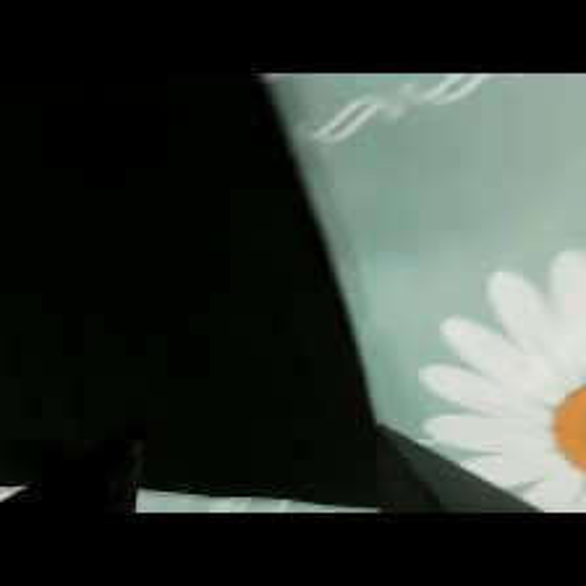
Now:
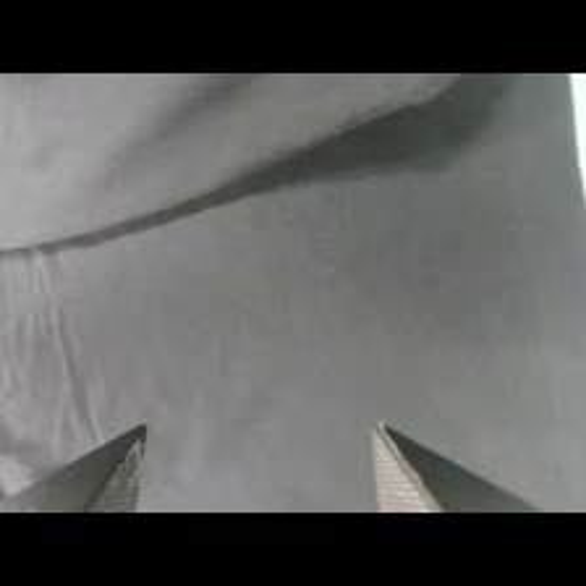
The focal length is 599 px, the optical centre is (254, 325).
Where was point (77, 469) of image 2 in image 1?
on the gripper
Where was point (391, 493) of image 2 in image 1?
moved
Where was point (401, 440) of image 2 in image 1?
on the gripper
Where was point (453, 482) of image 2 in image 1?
on the gripper
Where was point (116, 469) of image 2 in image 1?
on the gripper
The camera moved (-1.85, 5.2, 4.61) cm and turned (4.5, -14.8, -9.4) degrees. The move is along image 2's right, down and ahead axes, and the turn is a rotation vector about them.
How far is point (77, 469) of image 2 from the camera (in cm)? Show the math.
Match in image 1: it moves with the camera, so can't triangulate
Depth ≈ 15.5 cm
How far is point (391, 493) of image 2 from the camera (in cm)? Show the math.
Match in image 1: it moved, so can't triangulate
Depth ≈ 17.8 cm
